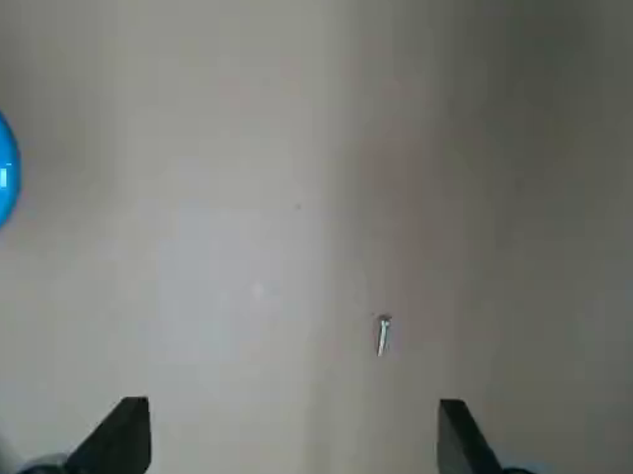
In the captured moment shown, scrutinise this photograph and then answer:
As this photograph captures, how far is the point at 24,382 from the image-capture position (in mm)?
442

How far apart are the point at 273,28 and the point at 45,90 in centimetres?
18.8

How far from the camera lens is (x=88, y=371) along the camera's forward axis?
0.437 m

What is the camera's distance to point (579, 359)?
0.409 m

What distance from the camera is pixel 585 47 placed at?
363 millimetres

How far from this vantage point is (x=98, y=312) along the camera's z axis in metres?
0.425

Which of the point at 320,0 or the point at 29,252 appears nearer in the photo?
the point at 320,0

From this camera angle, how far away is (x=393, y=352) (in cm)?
41.7

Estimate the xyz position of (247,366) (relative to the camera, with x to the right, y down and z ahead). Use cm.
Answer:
(-5.9, 11.3, 42.7)

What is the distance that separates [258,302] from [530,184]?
0.240 m

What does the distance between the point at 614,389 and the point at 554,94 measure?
0.254 m

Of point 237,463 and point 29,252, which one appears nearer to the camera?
point 29,252

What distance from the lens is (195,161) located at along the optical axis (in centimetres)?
39.5

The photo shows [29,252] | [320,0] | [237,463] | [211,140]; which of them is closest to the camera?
[320,0]

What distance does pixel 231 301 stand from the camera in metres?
0.416

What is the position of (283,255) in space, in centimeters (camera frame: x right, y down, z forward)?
(-2.7, 1.5, 40.6)

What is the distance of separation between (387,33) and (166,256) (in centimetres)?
24.9
